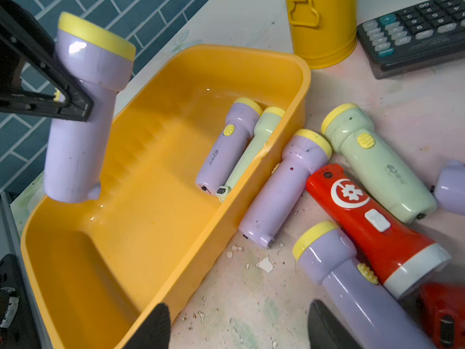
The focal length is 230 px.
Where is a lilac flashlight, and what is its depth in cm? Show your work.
Location: (81, 136)
Edge pixels: (74, 203), (98, 26)
Apparent size = sqrt((98 - 74)**2 + (203 - 26)**2) = 179 px
Real size ~ 11.9 cm
Depth = focal length * real size / apparent size = 230 * 11.9 / 179 = 15.3 cm
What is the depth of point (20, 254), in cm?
38.8
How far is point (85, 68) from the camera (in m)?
0.146
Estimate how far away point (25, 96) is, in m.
0.151
